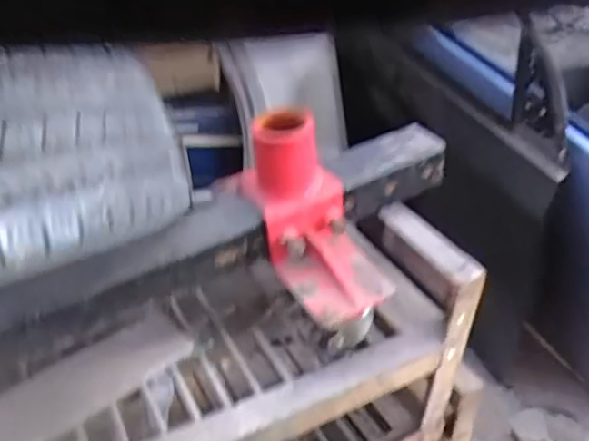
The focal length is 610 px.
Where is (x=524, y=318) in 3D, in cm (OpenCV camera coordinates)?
(52.0, 22.1, 138.1)

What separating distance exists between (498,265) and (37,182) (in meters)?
1.02

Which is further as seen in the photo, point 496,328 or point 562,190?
point 496,328

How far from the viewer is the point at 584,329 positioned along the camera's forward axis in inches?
54.09

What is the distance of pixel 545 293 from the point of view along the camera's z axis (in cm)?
135.7

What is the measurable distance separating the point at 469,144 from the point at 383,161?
258 millimetres

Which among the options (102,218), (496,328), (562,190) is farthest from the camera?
(496,328)

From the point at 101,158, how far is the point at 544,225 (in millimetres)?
969

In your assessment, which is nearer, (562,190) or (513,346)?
(562,190)

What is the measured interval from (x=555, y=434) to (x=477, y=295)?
0.72m

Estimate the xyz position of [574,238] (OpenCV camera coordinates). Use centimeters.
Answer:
(59.9, 3.8, 130.0)

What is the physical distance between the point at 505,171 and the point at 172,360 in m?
0.72

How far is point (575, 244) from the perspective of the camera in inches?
51.45

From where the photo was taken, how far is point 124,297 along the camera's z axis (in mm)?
782

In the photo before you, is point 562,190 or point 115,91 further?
point 562,190

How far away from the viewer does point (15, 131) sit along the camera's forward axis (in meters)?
0.56

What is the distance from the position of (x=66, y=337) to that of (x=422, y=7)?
0.58 metres

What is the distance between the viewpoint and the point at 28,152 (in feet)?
1.86

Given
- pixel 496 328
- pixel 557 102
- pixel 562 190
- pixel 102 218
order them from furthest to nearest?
pixel 496 328 > pixel 562 190 > pixel 557 102 > pixel 102 218

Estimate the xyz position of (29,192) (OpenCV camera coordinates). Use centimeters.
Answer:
(-24.1, -2.5, 56.3)

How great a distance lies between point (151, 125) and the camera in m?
0.74

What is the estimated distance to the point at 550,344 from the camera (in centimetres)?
139.2

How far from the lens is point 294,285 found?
2.738 feet
